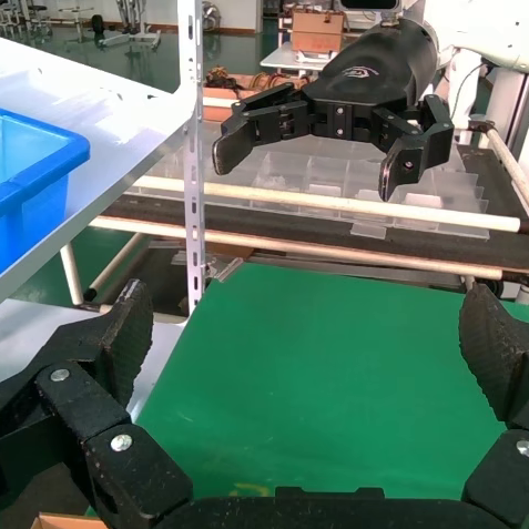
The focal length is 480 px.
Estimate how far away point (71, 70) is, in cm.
58.5
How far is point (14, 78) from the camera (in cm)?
57.5
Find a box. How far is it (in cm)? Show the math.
Location: (315, 27)
Edge pixels: (292, 31), (342, 33)
Size in pixels = √((342 - 292)² + (33 - 31)²) = 50 px
Physical size ≈ 28.1 cm
Depth = focal length × physical size / size in pixels = 480 × 28.1 / 50 = 269.8 cm
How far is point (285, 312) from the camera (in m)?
0.716
